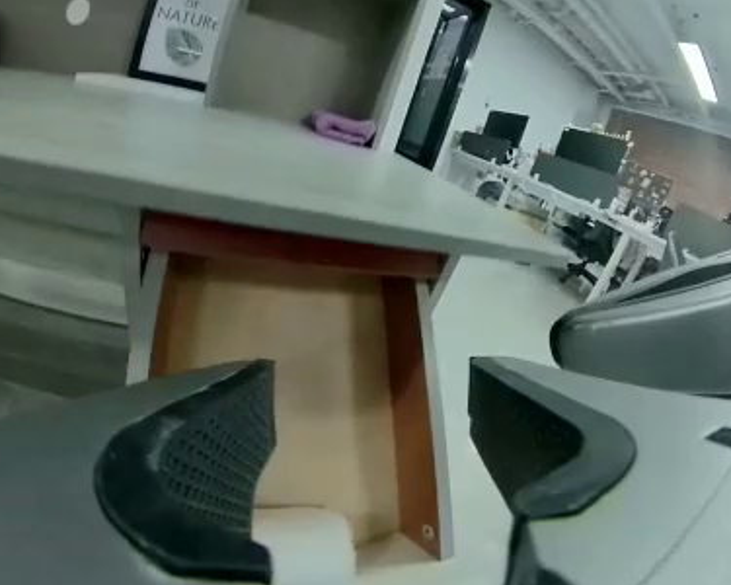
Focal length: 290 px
**Tell me the distance from the viewpoint to the surface at (507, 71). Answer in meters. Just the number.**
2.75

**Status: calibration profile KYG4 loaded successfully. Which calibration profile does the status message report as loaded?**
The status message reports that calibration profile KYG4 is loaded.

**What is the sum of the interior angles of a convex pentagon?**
The interior angles of a convex pentagon sum to 540 degrees.

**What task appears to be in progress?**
Placing or retrieving a drawer item

**I'd like to know which is nearer the camera: the surface at (496, 100) or the surface at (414, 416).**
surface at (414, 416)

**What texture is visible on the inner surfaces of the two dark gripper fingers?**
The inner surfaces have a grid-like pattern of small dimples.

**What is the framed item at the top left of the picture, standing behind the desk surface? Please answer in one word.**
Picture

**The open drawer located at (281, 340) vs the surface at (464, 174): is the first one farther from the camera? True or false?**
false

